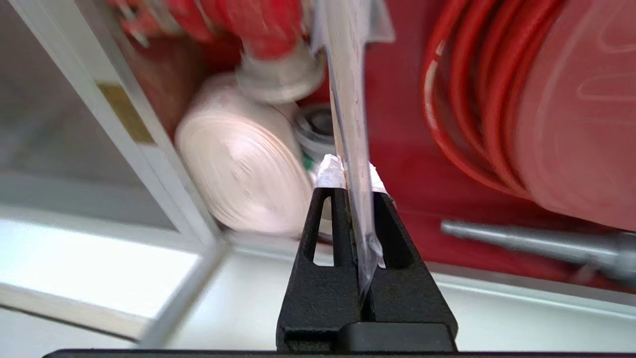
straight-line distance the surface at (303,128) to the surface at (168,29) (centimeters):
19.4
front-most of the surface at (303,128), the surface at (168,29):
surface at (168,29)
